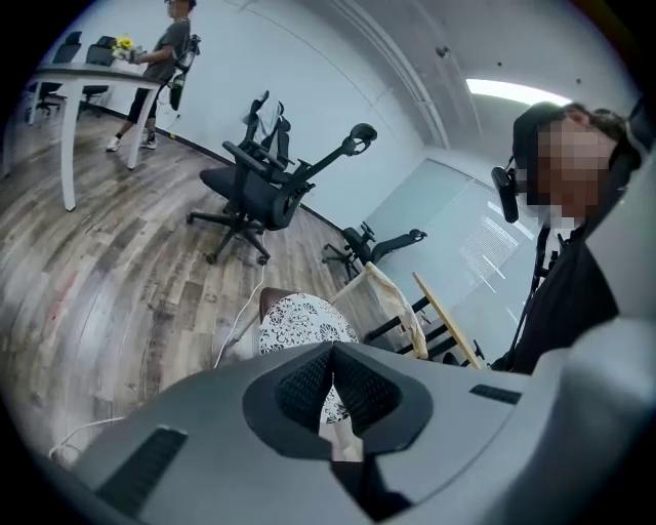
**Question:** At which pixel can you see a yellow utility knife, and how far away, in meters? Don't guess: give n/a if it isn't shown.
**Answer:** n/a

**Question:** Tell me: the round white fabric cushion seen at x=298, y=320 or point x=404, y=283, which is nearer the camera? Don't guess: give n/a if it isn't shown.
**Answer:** That would be the round white fabric cushion seen at x=298, y=320.

